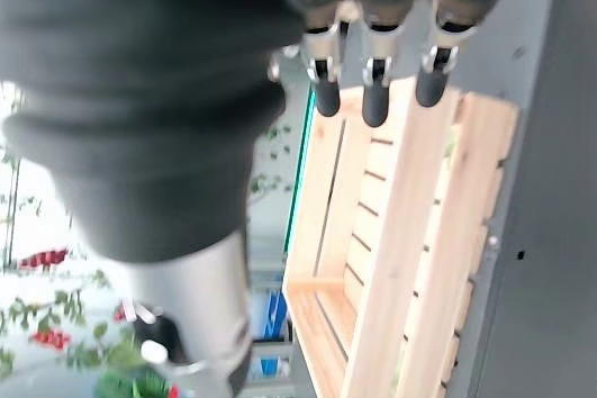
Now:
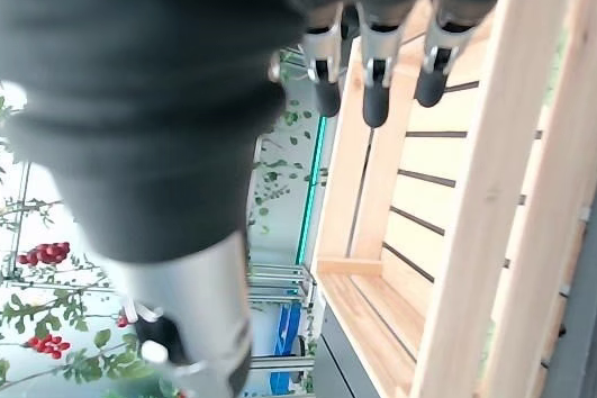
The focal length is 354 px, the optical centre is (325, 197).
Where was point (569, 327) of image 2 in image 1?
[460, 360]
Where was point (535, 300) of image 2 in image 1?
[433, 341]
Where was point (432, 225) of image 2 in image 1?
hidden
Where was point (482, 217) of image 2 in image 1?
[387, 289]
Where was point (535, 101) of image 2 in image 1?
[425, 207]
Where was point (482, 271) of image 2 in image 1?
[389, 325]
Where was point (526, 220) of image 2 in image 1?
[423, 287]
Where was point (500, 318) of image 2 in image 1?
[406, 355]
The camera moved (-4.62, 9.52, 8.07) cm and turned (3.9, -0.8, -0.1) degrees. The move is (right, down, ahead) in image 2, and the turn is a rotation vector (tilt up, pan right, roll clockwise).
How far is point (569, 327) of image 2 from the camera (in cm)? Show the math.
In image 1: (460, 360)
Lens distortion: small
With the camera's turn undone = (460, 360) rotated by (-3.9, 0.8, 0.1) degrees = (470, 391)
Parallax in x = 470 - 569 = -99 px
Pixels from centre = 470 - 325 = 145 px
Depth = (focal length * move right - pixels from centre * move ahead) / parallax = (354 * (-4.62) - 145 * 8.07) / (-99) = (-1635.48 - 1170.15) / (-99) = -2805.63 / (-99) = 28.3 cm
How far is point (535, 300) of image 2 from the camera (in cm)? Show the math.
In image 1: (433, 341)
Lens distortion: small
With the camera's turn undone = (433, 341) rotated by (-3.9, 0.8, 0.1) degrees = (442, 371)
Parallax in x = 442 - 535 = -93 px
Pixels from centre = 442 - 325 = 117 px
Depth = (focal length * move right - pixels from centre * move ahead) / parallax = (354 * (-4.62) - 117 * 8.07) / (-93) = (-1635.48 - 944.19) / (-93) = -2579.67 / (-93) = 27.7 cm
